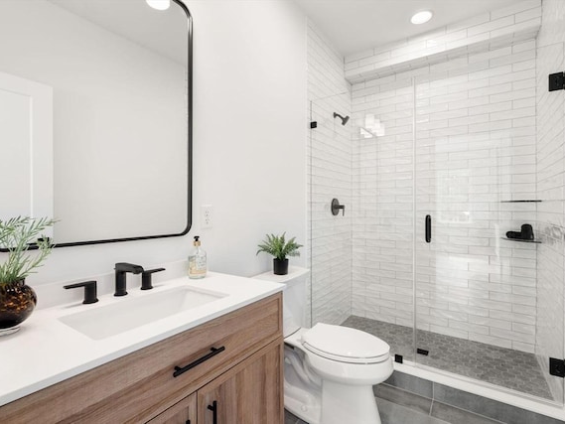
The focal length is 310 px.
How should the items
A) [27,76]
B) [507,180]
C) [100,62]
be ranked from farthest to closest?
1. [507,180]
2. [100,62]
3. [27,76]

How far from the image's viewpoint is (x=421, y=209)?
2.37m

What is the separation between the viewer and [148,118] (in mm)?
1304

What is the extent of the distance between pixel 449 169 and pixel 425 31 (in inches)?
49.5

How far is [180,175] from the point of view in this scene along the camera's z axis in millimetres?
1409

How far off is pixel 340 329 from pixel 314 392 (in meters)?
0.38

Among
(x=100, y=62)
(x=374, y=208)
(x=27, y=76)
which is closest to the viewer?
(x=27, y=76)

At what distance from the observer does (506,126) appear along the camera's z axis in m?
2.27

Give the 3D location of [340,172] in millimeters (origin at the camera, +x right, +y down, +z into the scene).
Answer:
(509, -351, 2746)

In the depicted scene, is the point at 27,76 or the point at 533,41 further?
the point at 533,41

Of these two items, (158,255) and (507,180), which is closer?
(158,255)

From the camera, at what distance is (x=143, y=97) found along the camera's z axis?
1.29 metres

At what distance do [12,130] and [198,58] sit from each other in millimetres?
883

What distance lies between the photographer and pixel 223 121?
1661 mm

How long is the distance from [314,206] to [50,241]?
5.96 ft

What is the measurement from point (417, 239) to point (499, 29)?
172 centimetres

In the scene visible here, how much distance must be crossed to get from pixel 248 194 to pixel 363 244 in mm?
1377

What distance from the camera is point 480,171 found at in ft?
7.40

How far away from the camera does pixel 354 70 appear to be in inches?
118

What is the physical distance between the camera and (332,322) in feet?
8.79

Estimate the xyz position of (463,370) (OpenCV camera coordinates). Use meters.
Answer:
(1.18, 1.03, 2.03)

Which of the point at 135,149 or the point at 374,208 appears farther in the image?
the point at 374,208

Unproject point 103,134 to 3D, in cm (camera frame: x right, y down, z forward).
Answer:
(-67, -29, 115)
